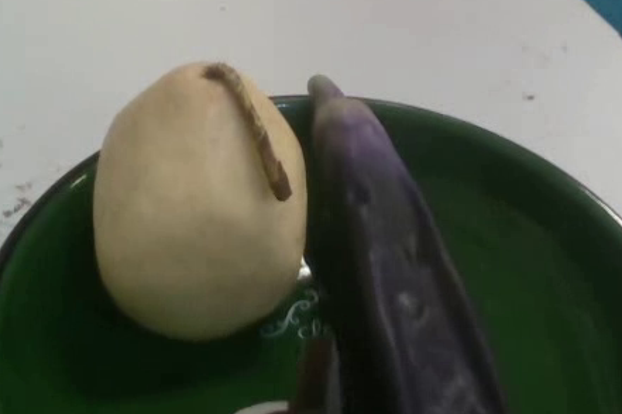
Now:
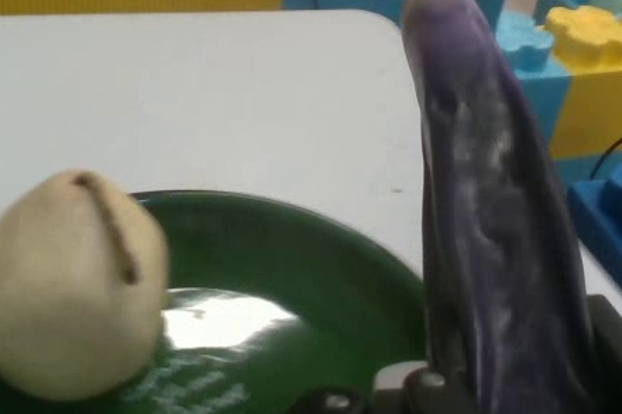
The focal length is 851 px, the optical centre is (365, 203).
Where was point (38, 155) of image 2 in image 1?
[125, 63]
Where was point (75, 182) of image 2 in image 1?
[206, 75]
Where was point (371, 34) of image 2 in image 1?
out of view
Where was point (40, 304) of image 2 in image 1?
[176, 224]
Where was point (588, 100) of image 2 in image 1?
out of view
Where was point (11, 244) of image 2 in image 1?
[136, 151]
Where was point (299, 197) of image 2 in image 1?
[422, 106]
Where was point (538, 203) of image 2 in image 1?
moved
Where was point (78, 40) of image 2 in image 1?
out of view
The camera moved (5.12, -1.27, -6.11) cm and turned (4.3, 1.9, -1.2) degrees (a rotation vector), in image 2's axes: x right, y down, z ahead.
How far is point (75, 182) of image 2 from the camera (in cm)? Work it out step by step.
Same point in image 1: (206, 75)
Lens distortion: small
Corrected for the turn = (206, 75) rotated by (-4.3, -1.9, 1.2) degrees = (180, 135)
Parallax in x = 180 - 75 = 105 px
Pixels from centre = 180 - 365 = -185 px
Depth = (focal length * move right - pixels from centre * move ahead) / parallax = (851 * 5.12 - (-185) * (-6.11)) / 105 = (4357.12 - 1130.35) / 105 = 3226.77 / 105 = 30.7 cm
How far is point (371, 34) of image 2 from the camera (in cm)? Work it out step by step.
Same point in image 1: out of view, so can't triangulate
Depth by eye: about 64.8 cm
